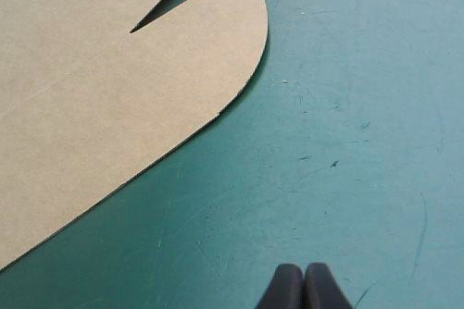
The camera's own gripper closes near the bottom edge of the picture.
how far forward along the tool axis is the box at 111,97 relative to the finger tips 19.5 cm.
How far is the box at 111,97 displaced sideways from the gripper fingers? Left by 12.1 cm.
